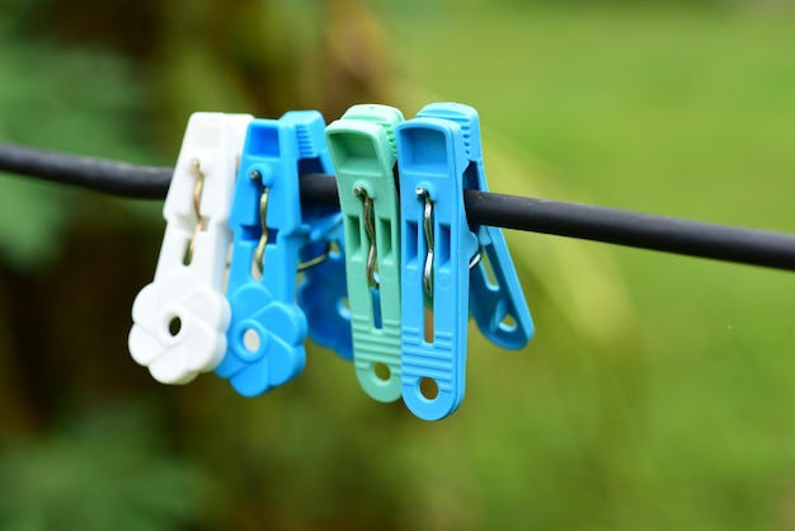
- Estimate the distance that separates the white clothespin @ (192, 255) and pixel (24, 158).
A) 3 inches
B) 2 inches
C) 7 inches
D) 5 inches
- B
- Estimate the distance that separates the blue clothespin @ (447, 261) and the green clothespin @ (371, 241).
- 1 inch
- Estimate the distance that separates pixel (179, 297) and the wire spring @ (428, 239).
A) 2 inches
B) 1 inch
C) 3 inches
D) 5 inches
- C
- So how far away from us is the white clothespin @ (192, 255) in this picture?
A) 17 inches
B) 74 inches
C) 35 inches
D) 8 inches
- A
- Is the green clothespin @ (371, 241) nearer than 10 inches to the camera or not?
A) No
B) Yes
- A
